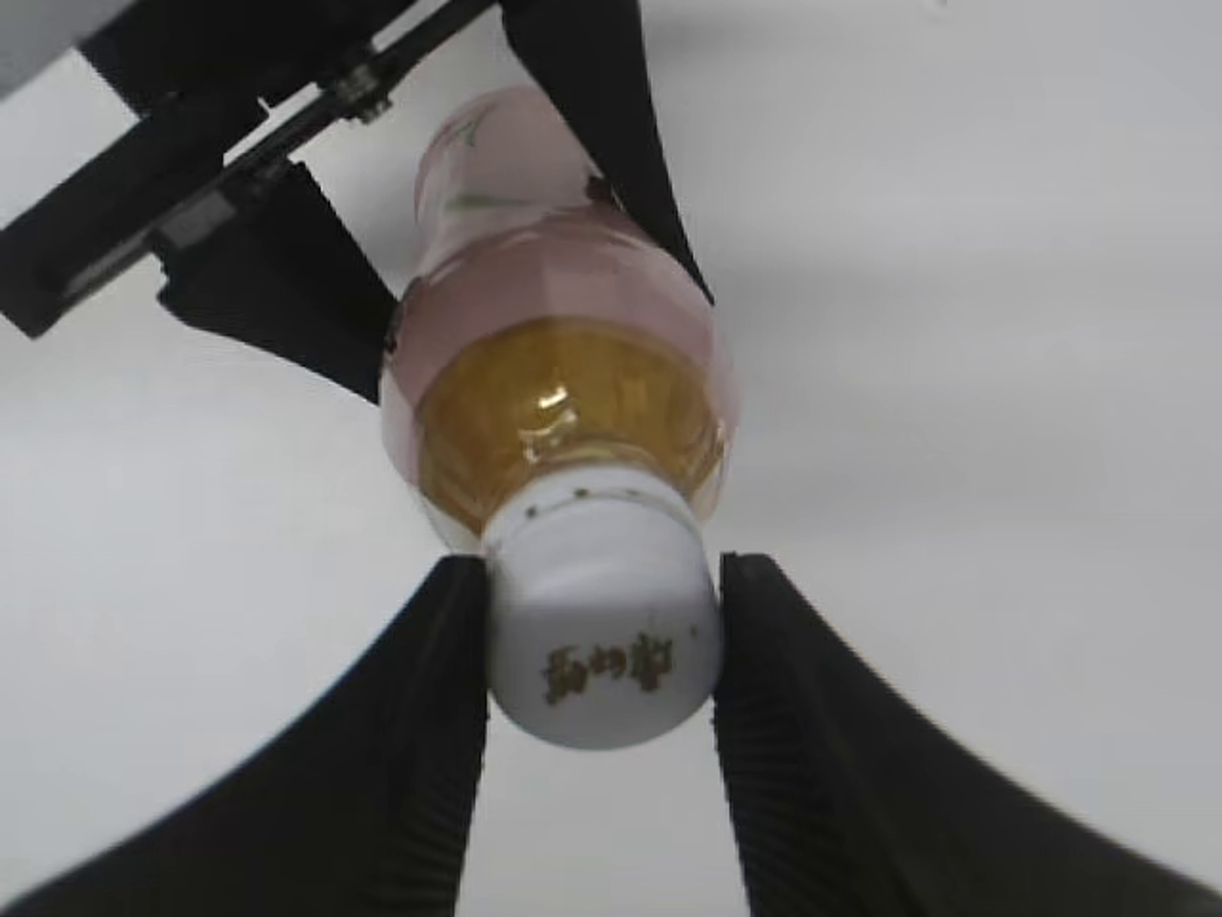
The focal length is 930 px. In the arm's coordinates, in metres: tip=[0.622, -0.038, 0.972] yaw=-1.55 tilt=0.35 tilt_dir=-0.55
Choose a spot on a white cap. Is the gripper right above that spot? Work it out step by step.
White cap: pixel (602, 640)
Spot straight below the gripper: (606, 620)
Error right in the picture ~ -0.004 m
Error up in the picture ~ 0.004 m
Picture right, in the arm's axes = (cos(yaw), sin(yaw)) = (cos(-1.55), sin(-1.55)) = (0.021, -1.000)
Picture up, in the arm's axes = (-sin(yaw), cos(yaw)) = (1.000, 0.021)
Move = error right * picture right + error up * picture up = -0.004 * (0.021, -1.000) + 0.004 * (1.000, 0.021) = (0.004, 0.004) m
Target = tip + move = (0.622, -0.038) + (0.004, 0.004) = (0.626, -0.034) m
Length of the move = sqrt(0.004**2 + 0.004**2) = 0.006 m
Lined up (within 0.02 m)? 0.006 < 0.02, so yes
